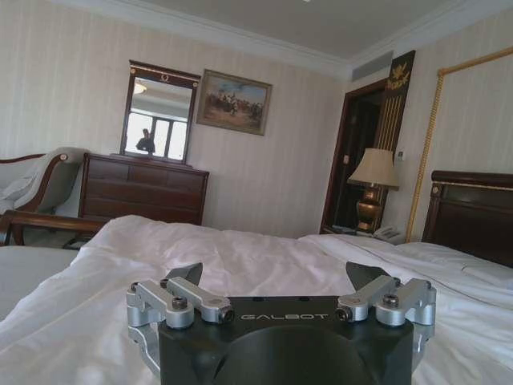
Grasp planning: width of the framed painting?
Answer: 2.6 feet
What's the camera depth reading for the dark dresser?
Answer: 9.9 feet
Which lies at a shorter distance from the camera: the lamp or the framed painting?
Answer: The lamp
